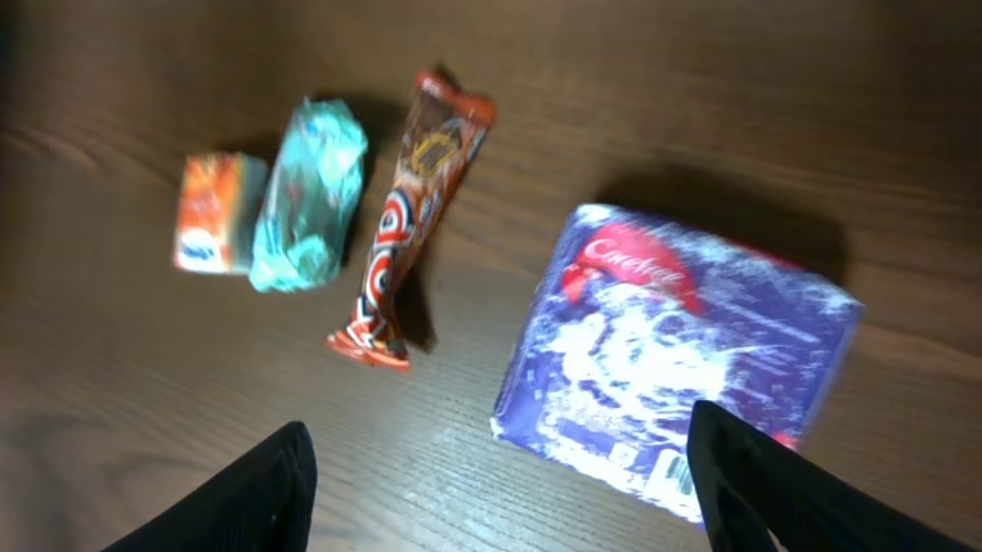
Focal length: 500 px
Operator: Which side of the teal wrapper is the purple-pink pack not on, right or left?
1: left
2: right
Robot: 1
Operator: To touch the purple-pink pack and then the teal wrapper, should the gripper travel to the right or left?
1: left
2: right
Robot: 1
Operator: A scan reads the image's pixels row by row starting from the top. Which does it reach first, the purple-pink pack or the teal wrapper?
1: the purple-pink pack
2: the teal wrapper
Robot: 2
